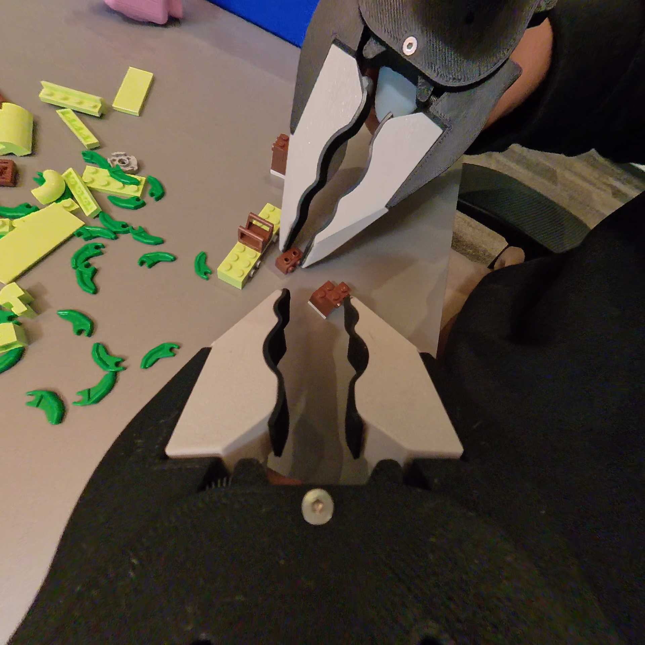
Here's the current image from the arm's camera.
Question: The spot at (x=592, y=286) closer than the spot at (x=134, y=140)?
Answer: Yep.

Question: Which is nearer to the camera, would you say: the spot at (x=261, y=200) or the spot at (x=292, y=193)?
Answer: spot at (x=292, y=193)

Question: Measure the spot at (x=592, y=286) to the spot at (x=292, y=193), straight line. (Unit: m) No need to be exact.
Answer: 0.18

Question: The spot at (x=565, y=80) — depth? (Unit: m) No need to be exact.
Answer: 0.17

